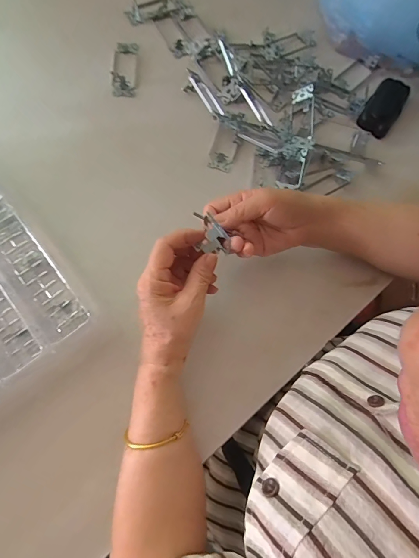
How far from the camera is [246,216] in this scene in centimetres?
37.8

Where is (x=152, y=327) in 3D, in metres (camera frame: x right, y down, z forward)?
(-0.057, 0.048, 0.336)

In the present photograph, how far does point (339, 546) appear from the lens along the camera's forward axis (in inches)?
7.73

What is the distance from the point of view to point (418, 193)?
52.6cm

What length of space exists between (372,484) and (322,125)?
0.479 meters

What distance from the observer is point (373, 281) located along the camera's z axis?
456 millimetres

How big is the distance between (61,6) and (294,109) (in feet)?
1.525

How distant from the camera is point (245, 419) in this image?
1.312 feet

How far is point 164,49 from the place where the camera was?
55.6 cm

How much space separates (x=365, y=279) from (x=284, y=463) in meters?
0.291

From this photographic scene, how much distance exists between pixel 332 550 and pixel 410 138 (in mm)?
558

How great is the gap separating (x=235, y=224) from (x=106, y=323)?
7.47 inches

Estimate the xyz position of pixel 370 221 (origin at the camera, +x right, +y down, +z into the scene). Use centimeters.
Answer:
(19.5, -7.0, 40.7)

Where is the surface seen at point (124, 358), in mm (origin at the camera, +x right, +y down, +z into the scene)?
(-103, 95, 406)

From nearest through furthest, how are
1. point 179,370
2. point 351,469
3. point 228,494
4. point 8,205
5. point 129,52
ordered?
point 351,469 → point 179,370 → point 8,205 → point 228,494 → point 129,52

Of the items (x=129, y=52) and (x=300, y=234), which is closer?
(x=300, y=234)

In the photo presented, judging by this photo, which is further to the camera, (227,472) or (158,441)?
(227,472)

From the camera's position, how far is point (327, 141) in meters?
0.533

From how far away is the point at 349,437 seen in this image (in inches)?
9.64

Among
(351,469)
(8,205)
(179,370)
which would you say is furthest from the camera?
(8,205)

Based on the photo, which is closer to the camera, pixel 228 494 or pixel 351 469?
pixel 351 469

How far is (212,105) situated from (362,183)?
25.9cm

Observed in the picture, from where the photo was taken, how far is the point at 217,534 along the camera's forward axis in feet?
1.399
